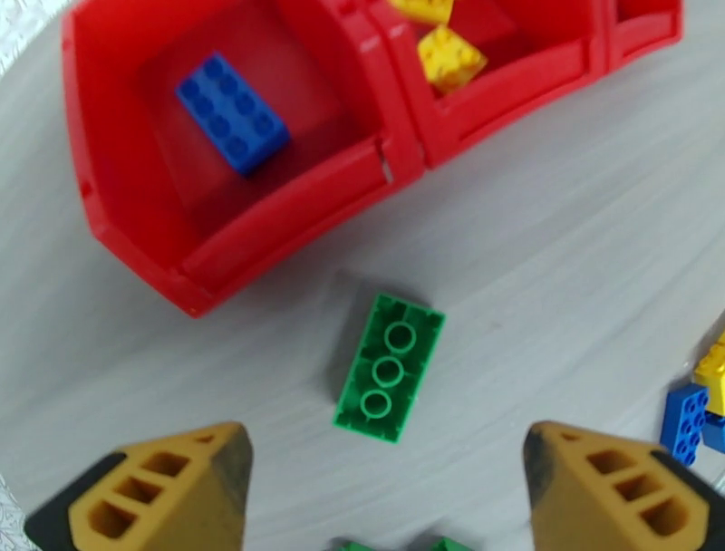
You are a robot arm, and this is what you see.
Q: What's the spatial distance between the green brick seen at (389,368) and the red tray seen at (271,231)?
A) 33 mm
B) 51 mm
C) 21 mm
D) 80 mm
A: D
Q: How far is the point at (598,390) from me, looking through this camera?
A) 90 mm
B) 185 mm
A: B
Q: What's the camera depth reading for the red tray seen at (271,231)?
A) 144 mm
B) 83 mm
A: A
